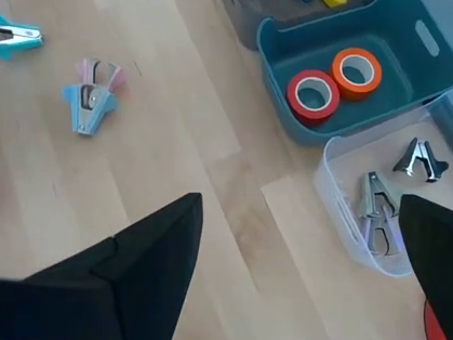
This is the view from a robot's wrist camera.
Where the teal bin @ (436,59) currently is, that's where the orange roll @ (356,69) should go; what's the move in the camera's left/right, up/down and forward/back directions? -> 8.4 cm right / 0.5 cm up / 3.6 cm back
In camera-relative terms, what left/right, up/down and forward/back movement carries the red roll @ (312,93) to the position of the orange roll @ (356,69)? -> 5.6 cm right / 3.2 cm up / 1.1 cm forward
